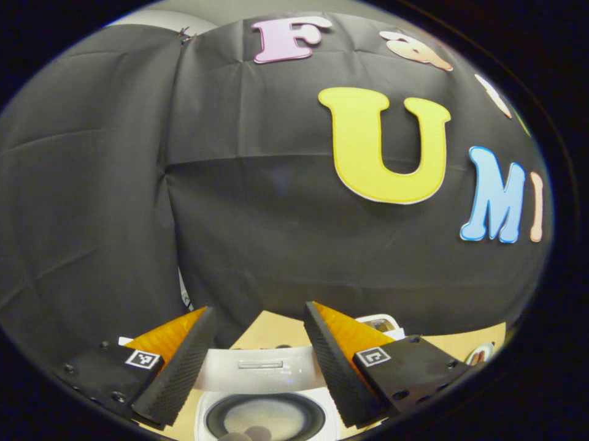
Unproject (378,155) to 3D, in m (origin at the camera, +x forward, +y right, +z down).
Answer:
(0.433, 0.217, -0.181)

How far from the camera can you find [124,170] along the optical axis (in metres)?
0.415

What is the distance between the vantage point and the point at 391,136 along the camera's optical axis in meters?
0.414

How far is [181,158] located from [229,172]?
0.207m

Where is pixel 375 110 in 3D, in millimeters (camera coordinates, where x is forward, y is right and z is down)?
(392, 222, -311)

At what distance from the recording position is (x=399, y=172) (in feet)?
1.432

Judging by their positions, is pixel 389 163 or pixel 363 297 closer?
pixel 389 163

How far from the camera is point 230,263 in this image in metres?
0.631

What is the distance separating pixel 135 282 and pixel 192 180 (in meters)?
0.451

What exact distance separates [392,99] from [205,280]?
3.116 feet

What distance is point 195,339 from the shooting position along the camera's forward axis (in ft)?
0.272

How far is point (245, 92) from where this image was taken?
0.466 meters

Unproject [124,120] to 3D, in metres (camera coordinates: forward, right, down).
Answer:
(0.363, -0.520, -0.381)

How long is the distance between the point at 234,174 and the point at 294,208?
0.686 ft

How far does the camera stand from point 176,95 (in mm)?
498

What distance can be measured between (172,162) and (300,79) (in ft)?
1.754

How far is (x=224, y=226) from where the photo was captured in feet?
1.943

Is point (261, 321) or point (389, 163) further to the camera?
point (261, 321)

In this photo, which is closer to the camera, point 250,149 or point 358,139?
point 358,139

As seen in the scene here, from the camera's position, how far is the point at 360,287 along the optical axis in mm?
559

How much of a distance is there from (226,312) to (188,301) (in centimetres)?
18.9
